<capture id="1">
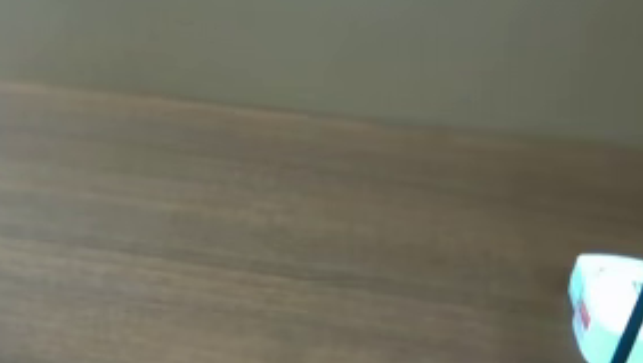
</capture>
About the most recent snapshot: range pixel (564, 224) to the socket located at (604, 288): 15.5 centimetres
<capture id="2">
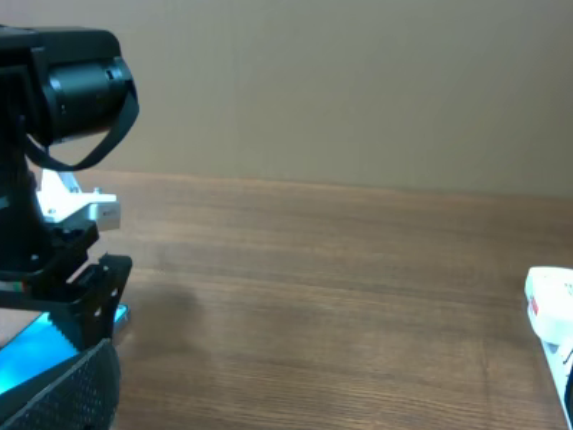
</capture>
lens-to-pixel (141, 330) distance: 39.4 centimetres
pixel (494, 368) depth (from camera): 33.0 centimetres
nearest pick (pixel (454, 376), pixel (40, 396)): Pixel (40, 396)
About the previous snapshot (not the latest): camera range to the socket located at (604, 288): 35.6 centimetres
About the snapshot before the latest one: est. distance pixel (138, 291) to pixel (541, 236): 26.1 centimetres
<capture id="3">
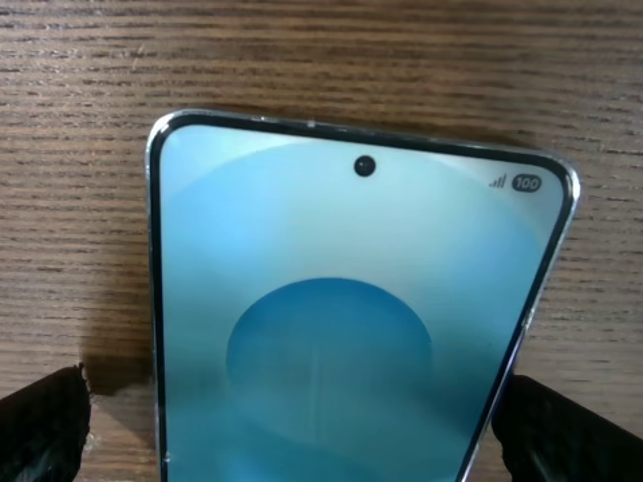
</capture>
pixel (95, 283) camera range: 8.9 centimetres
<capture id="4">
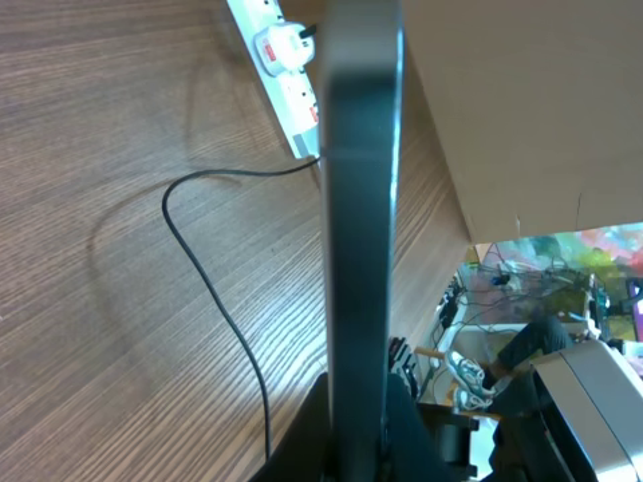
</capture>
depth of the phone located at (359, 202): 5.2 centimetres
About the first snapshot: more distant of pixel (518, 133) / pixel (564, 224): Pixel (518, 133)
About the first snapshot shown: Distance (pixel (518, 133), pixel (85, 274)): 38.1 centimetres
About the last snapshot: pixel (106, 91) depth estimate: 38.0 centimetres
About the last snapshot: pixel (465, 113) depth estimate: 81.6 centimetres
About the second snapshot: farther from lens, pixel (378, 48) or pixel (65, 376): Pixel (378, 48)
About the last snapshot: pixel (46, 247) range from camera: 33.6 centimetres
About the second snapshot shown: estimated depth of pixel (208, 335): 38.4 centimetres
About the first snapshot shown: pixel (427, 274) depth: 44.7 centimetres
